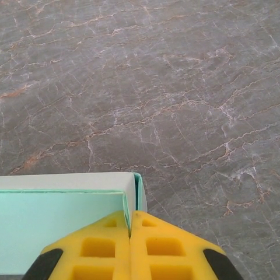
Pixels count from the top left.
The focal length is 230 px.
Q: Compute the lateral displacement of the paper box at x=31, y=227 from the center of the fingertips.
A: Left by 4.6 centimetres.
